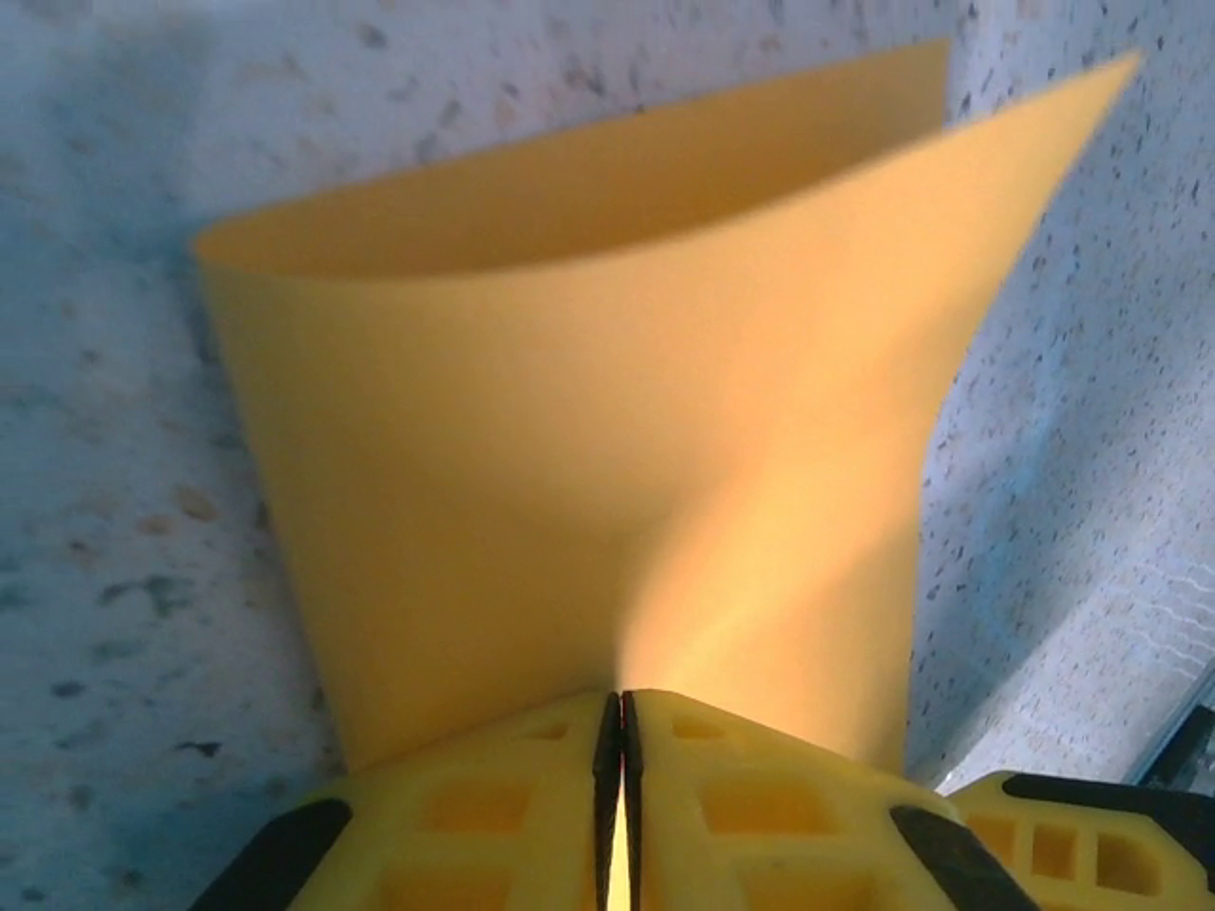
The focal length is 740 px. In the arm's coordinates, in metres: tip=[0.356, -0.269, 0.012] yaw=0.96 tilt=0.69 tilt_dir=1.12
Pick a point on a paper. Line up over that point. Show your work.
Paper: at (593, 390)
Spot straight below the gripper: (610, 719)
Error right in the picture ≈ -0.006 m
Error up in the picture ≈ 0.046 m
Picture right, in the arm's axes = (cos(yaw), sin(yaw)) = (cos(0.96), sin(0.96)) = (0.574, 0.819)
Picture up, in the arm's axes = (-sin(yaw), cos(yaw)) = (-0.819, 0.574)
Move = error right × picture right + error up × picture up = -0.006 × (0.574, 0.819) + 0.046 × (-0.819, 0.574) = (-0.041, 0.021) m
New position = tip + move = (0.356, -0.269) + (-0.041, 0.021) = (0.315, -0.248) m
Distance to move = √((-0.041)² + 0.021²) = 0.046 m
Lined up before the move (within 0.02 m)? 0.046 ≥ 0.02, so no
